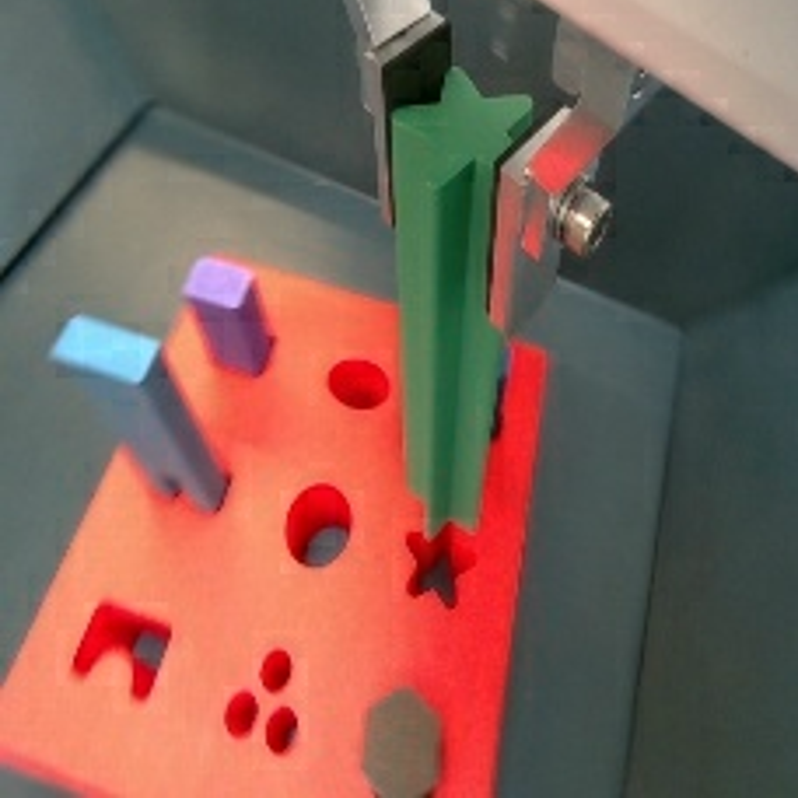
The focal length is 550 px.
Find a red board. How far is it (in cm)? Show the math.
Position in the image: (267, 673)
Endpoints: (86, 519), (521, 573)
Size in the image = sqrt((521 - 86)^2 + (573 - 519)^2) = 438 px
True size: about 23.1 cm
Distance from the camera = focal length * true size / size in the image = 550 * 23.1 / 438 = 29.0 cm
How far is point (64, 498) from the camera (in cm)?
34.3
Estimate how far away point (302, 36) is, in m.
0.392
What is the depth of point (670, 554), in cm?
33.1
